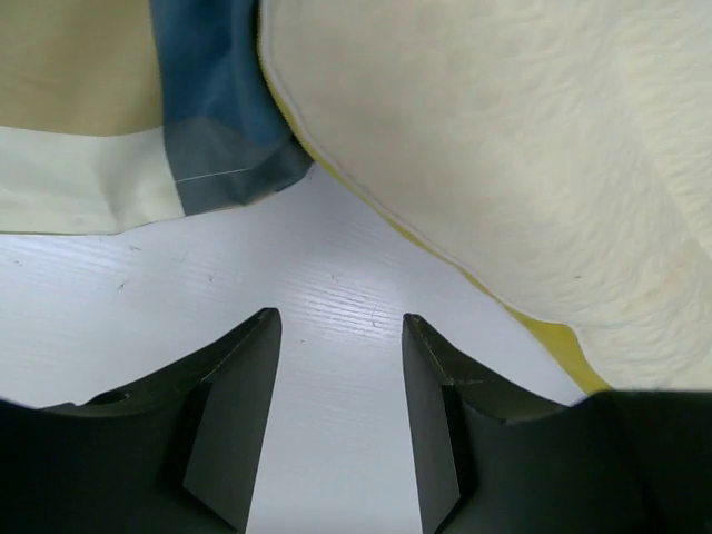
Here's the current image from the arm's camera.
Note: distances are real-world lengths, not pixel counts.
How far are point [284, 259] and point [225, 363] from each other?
Best guess: 18.5 centimetres.
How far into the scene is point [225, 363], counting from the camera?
9.5 centimetres, roughly.
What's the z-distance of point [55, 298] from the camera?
Somewhere near 25.0 centimetres.
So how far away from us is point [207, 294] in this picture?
I'd estimate 27.4 centimetres.
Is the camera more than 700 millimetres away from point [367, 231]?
no
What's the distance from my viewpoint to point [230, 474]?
9.5 centimetres or so.
